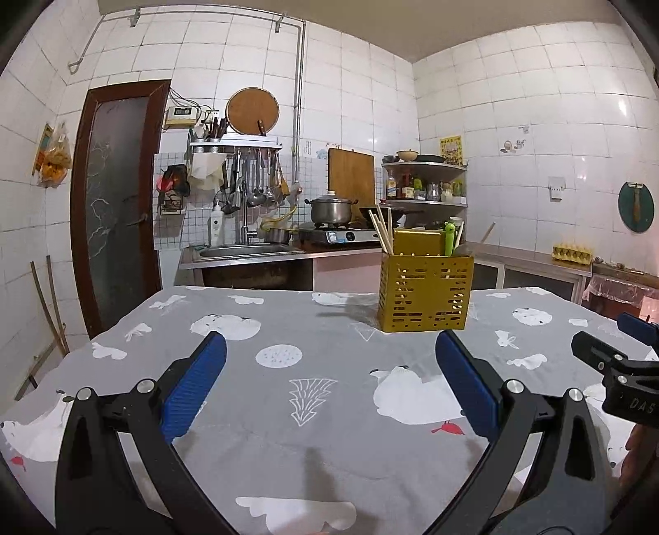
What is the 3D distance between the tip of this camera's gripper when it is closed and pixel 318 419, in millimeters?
139

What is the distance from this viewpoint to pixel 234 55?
4.195ft

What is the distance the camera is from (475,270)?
140.4 centimetres

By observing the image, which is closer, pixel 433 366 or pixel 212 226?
pixel 433 366

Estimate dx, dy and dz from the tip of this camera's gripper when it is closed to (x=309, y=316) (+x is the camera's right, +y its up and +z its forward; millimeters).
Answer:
(-35, -64, 327)

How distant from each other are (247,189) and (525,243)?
2032 millimetres

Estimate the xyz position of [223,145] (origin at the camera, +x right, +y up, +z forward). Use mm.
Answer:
(-640, 708, 1335)

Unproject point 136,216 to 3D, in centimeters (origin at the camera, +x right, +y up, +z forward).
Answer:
(-118.1, 27.9, 121.7)

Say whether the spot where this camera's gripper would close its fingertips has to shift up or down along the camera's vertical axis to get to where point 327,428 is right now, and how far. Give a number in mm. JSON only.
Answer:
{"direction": "down", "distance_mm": 117}

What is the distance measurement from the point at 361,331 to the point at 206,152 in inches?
53.30

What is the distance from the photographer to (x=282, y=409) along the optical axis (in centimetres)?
22.0

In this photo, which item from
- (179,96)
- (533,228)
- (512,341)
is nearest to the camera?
(512,341)

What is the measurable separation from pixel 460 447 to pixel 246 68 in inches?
81.75

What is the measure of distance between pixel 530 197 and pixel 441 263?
5.800 feet

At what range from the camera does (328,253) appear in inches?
48.57

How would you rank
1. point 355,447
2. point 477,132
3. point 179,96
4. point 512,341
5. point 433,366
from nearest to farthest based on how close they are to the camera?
1. point 355,447
2. point 433,366
3. point 512,341
4. point 179,96
5. point 477,132

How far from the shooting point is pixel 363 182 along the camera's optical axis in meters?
1.979

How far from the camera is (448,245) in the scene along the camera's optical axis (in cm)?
44.1

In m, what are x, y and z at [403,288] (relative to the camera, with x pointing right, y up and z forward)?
(0.116, -0.041, 0.390)

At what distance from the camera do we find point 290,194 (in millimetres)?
1655

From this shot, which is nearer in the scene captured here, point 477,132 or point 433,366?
point 433,366

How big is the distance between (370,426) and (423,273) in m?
0.254

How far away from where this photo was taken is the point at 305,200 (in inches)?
62.16

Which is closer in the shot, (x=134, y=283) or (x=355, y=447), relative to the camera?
(x=355, y=447)

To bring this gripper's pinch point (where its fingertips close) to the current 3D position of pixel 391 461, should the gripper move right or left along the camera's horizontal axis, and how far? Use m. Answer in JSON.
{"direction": "right", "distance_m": 0.051}

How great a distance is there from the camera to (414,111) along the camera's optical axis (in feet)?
7.276

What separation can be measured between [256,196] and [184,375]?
1.546 m
